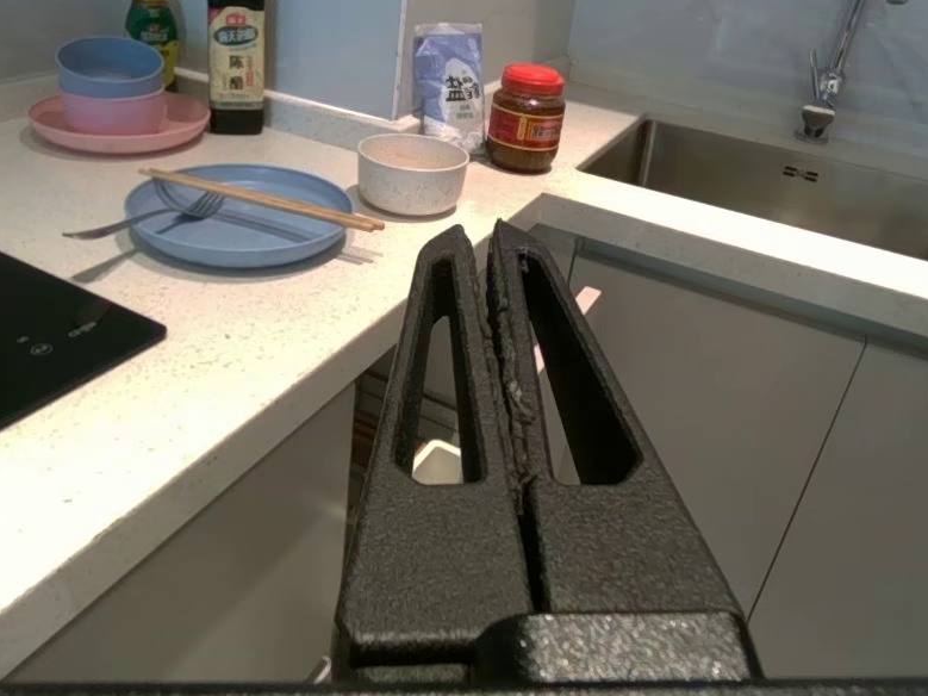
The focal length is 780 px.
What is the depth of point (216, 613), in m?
0.567
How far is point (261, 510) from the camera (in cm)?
57.5
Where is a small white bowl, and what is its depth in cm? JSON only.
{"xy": [430, 173], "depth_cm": 74.7}
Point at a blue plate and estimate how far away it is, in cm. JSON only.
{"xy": [266, 244], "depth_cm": 67.1}
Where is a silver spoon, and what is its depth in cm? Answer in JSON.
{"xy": [212, 199], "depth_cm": 73.2}
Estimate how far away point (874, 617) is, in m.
0.899
